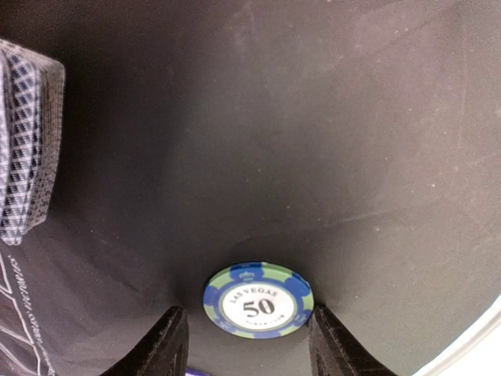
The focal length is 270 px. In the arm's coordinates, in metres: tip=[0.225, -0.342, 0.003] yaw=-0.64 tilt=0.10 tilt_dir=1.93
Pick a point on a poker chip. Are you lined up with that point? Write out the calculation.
Poker chip: at (256, 301)
Spot straight below the gripper: (249, 319)
Error right in the picture ≈ 0.003 m
Error up in the picture ≈ 0.013 m
Picture right, in the arm's axes = (cos(yaw), sin(yaw)) = (cos(-0.64), sin(-0.64)) = (0.802, -0.597)
Picture up, in the arm's axes = (-sin(yaw), cos(yaw)) = (0.597, 0.802)
Move = error right × picture right + error up × picture up = 0.003 × (0.802, -0.597) + 0.013 × (0.597, 0.802) = (0.010, 0.009) m
Target = tip + move = (0.225, -0.342) + (0.010, 0.009) = (0.235, -0.333) m
Length of the move = √(0.010² + 0.009²) = 0.013 m
Lined up (within 0.02 m)? 0.013 < 0.02, so yes
